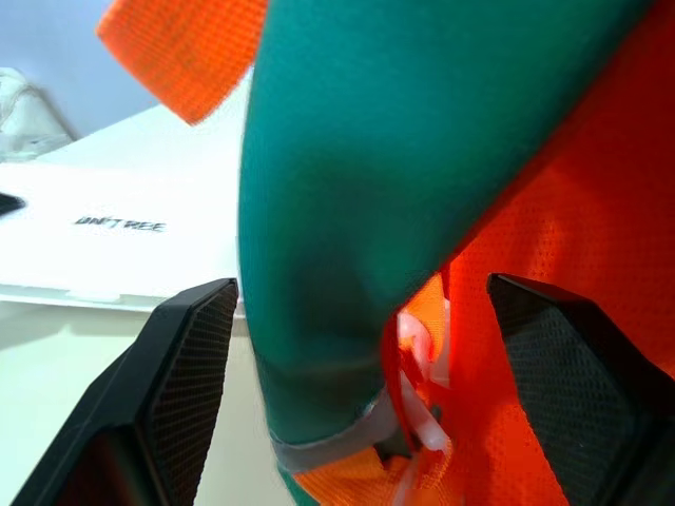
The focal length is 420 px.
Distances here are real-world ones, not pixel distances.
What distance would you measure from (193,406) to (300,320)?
0.03 m

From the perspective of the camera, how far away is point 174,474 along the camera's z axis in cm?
6.5

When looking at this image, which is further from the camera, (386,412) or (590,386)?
(386,412)

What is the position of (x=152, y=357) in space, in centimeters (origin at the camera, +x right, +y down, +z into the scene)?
(-2.8, 1.6, 6.5)

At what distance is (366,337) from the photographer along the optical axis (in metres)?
0.09

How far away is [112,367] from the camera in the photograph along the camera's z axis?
0.07 m

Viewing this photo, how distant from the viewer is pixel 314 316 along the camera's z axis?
83mm

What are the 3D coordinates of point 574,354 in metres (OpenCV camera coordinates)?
(0.041, 0.017, 0.070)

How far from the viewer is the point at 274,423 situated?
0.356ft

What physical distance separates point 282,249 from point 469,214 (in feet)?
0.11

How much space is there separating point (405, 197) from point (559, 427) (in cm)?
5.1

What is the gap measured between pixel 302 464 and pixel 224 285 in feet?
0.18

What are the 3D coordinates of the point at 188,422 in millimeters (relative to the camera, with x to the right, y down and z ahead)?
(-25, 29, 71)

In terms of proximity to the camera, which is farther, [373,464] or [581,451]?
[373,464]

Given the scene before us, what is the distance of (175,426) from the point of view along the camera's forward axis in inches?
2.60

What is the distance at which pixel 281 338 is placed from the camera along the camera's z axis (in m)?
0.09

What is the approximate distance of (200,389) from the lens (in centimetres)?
7.7

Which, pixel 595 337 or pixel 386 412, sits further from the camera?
pixel 386 412

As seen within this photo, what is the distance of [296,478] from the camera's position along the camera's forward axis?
11.1cm

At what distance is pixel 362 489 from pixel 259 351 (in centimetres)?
5.2
